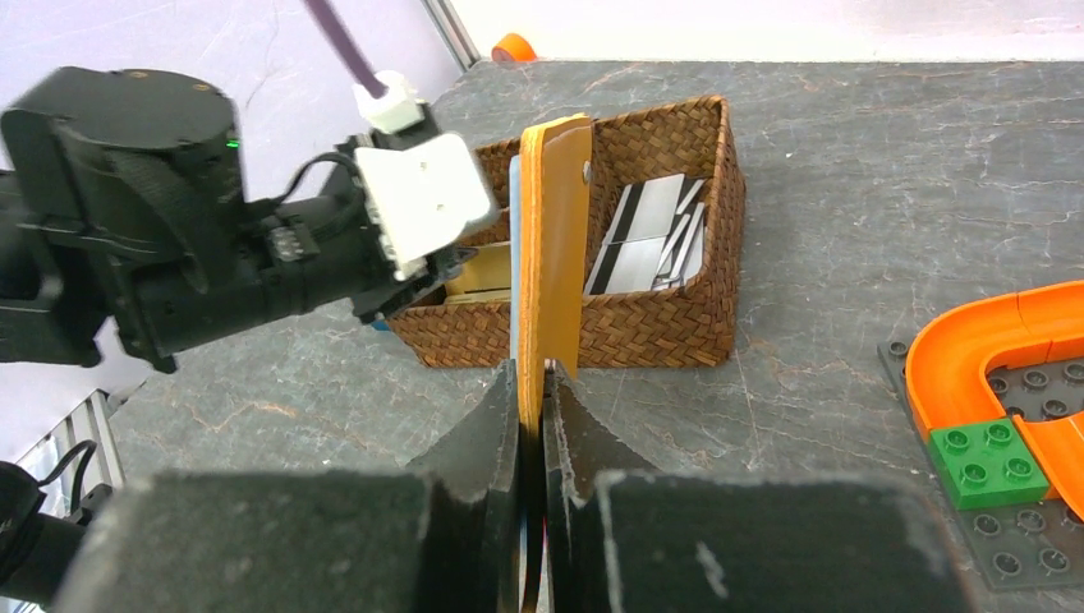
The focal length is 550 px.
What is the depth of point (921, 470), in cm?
27.2
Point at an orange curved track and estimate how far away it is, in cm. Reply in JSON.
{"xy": [1014, 331], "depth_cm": 26.9}
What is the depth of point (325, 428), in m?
0.481
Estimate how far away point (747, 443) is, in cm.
31.6
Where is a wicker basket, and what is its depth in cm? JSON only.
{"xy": [648, 328], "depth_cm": 33.9}
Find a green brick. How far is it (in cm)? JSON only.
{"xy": [983, 460], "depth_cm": 23.9}
